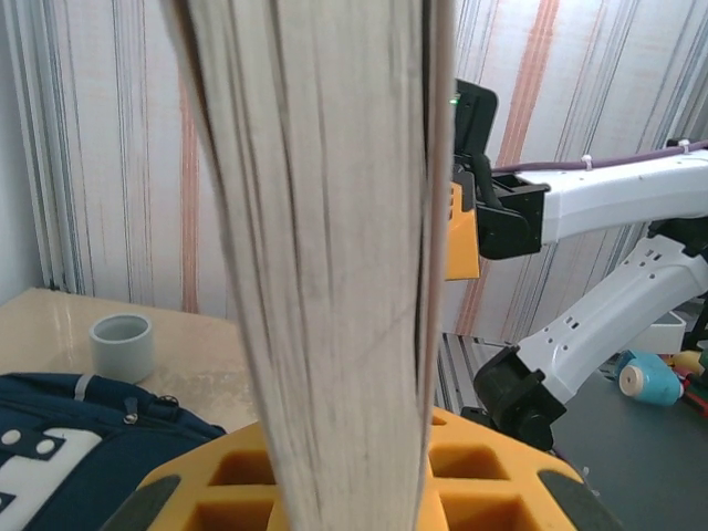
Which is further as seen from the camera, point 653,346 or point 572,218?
point 653,346

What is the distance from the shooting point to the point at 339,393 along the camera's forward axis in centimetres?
5.4

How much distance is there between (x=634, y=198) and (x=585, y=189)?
0.05m

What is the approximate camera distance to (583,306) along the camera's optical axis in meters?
0.46

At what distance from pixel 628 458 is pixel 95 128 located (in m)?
0.95

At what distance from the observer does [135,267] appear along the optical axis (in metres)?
0.81

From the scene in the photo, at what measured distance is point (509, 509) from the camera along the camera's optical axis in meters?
0.06

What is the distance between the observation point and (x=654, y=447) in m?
0.60

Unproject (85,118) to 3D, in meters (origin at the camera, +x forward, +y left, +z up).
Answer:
(0.715, 0.442, 0.241)

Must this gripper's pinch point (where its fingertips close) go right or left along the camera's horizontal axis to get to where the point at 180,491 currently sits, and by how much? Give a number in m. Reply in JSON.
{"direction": "left", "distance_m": 0.024}

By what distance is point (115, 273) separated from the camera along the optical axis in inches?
32.04

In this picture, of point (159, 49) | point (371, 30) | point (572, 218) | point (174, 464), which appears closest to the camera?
point (371, 30)

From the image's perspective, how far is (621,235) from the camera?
0.72 m

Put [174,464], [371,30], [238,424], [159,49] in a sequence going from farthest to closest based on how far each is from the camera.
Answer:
1. [159,49]
2. [238,424]
3. [174,464]
4. [371,30]

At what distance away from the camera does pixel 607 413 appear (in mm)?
661

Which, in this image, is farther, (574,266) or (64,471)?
(574,266)

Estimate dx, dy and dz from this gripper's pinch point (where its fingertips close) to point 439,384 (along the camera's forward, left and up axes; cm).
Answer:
(57.4, -13.9, -15.4)

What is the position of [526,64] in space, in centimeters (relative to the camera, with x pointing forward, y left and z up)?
(64.6, -26.7, 29.9)

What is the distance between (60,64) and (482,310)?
0.83 m

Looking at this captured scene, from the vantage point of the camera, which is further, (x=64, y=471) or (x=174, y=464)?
(x=64, y=471)

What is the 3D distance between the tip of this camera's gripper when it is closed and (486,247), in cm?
27.5

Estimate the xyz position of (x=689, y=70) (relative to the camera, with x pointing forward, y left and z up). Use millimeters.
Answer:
(634, -505, 285)

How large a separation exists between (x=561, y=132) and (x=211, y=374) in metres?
0.65

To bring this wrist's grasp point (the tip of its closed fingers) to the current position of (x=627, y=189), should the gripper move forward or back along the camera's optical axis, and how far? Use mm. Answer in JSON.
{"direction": "forward", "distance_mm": 278}

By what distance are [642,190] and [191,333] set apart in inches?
24.95

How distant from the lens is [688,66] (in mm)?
633

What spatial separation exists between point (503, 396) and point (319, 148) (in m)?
0.47
